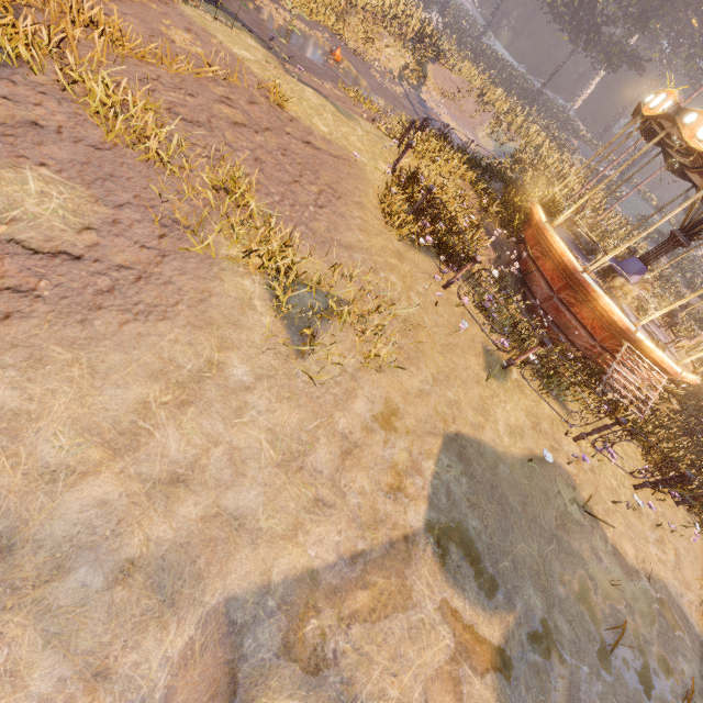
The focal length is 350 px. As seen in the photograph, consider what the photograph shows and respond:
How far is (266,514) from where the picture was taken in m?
2.98

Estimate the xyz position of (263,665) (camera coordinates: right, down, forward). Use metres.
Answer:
(-0.63, 2.22, 2.49)

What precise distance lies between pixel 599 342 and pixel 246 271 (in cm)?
1028

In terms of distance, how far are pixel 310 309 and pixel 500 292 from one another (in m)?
7.29

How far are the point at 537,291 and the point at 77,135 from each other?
11.2 meters

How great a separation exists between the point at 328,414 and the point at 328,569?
1464 mm

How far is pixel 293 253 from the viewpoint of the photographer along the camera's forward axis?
5.15 m

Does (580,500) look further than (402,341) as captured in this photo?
Yes

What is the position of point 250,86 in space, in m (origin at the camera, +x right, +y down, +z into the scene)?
(-2.09, -5.51, 7.30)

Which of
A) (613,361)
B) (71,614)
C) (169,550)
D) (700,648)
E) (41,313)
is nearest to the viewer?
(71,614)

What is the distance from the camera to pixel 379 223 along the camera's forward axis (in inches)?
286

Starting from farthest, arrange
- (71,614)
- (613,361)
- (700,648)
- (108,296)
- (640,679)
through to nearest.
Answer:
(613,361) → (700,648) → (640,679) → (108,296) → (71,614)

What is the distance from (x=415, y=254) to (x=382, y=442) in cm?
463

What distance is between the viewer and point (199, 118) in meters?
5.57

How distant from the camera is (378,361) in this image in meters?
4.88

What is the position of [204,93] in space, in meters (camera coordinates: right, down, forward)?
(-2.53, -4.45, 6.07)

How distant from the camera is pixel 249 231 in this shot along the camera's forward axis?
4816 mm

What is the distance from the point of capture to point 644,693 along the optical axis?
4.39 metres

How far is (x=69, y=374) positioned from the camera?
8.89ft

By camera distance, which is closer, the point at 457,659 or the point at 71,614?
the point at 71,614

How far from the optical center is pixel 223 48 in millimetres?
7602

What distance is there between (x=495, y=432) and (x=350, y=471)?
303cm

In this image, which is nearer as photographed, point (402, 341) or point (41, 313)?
point (41, 313)
